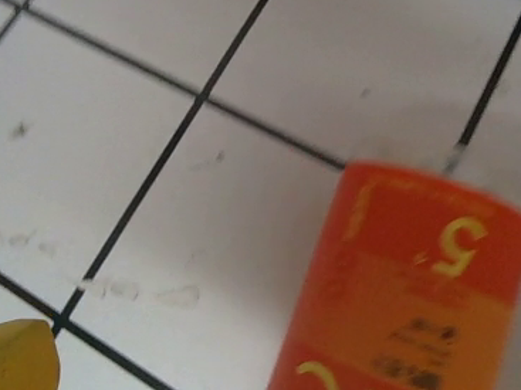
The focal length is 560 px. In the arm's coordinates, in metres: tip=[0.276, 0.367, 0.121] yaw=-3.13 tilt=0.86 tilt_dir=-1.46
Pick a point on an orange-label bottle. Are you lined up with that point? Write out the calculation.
Orange-label bottle: pixel (405, 332)
Spot straight below the gripper: (312, 356)
Gap right in the image ≈ 0.023 m
Gap up in the image ≈ 0.005 m
Image right, in the arm's axes = (cos(yaw), sin(yaw)) = (cos(-3.13), sin(-3.13)) = (-1.000, -0.012)
Image up, in the arm's axes = (-sin(yaw), cos(yaw)) = (0.012, -1.000)
Move = gap right * image right + gap up * image up = 0.023 * (-1.000, -0.012) + 0.005 * (0.012, -1.000) = (-0.023, -0.005) m
Target = tip + move = (0.276, 0.367) + (-0.023, -0.005) = (0.253, 0.362) m
Distance to move = sqrt((-0.023)^2 + (-0.005)^2) = 0.024 m
Lined up (within 0.02 m)? 0.024 >= 0.02, so no
